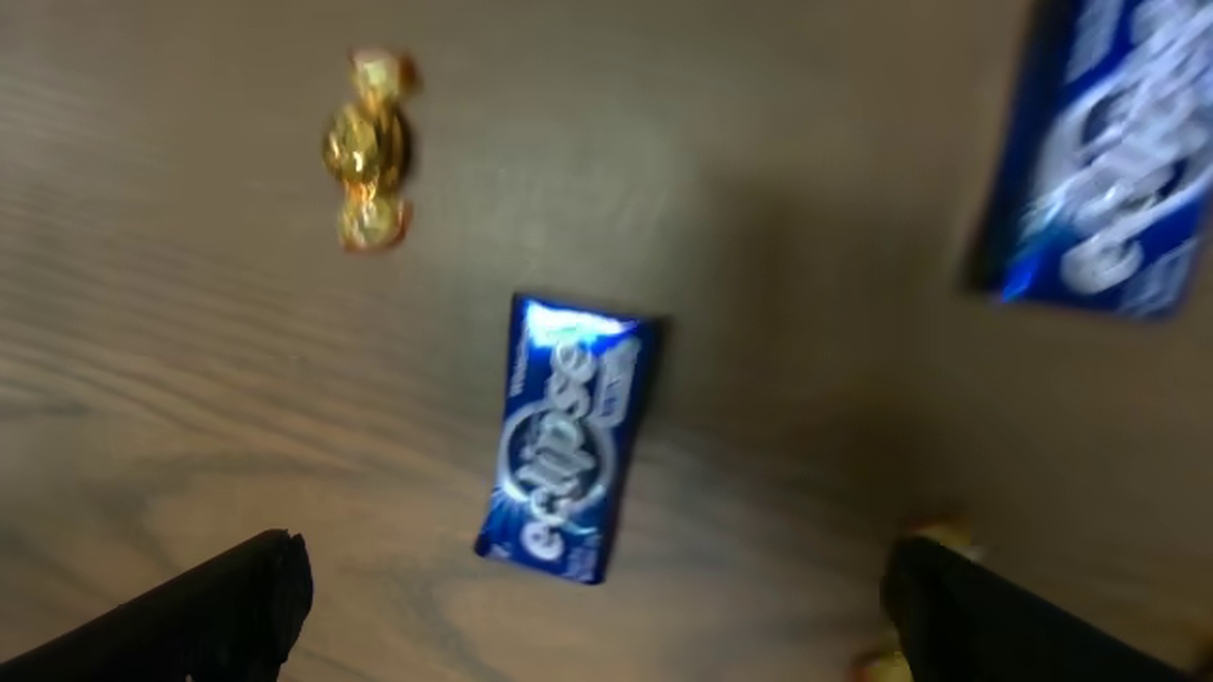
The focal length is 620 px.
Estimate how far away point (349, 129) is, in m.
0.196
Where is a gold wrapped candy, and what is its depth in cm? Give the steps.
Location: (364, 152)
Edge pixels: (362, 251), (374, 49)
Size in the image = √((374 - 362)² + (251 - 49)²) = 202 px
Real size ≈ 6.6 cm
Distance = focal length × real size / size in the image = 620 × 6.6 / 202 = 20.3 cm
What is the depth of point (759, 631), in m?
0.203
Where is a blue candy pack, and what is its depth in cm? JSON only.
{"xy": [565, 436], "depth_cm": 18.9}
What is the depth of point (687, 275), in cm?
19.3
